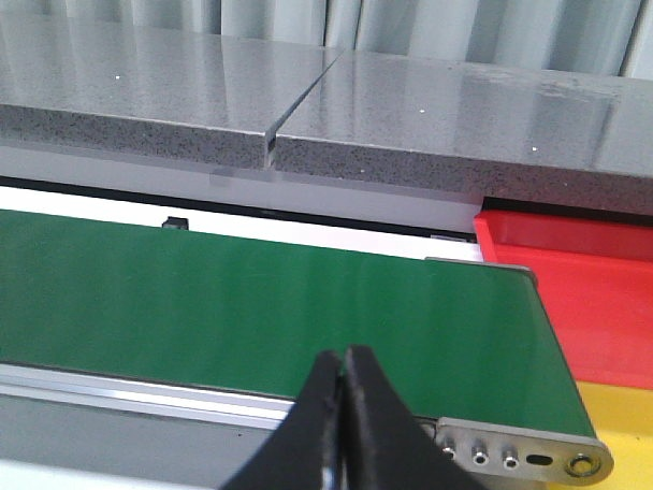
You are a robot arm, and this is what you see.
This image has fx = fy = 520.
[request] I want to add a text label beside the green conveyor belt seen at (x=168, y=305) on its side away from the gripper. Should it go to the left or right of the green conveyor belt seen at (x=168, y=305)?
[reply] Left
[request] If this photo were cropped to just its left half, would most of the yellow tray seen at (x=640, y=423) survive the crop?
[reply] No
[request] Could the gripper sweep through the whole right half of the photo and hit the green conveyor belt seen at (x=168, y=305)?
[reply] No
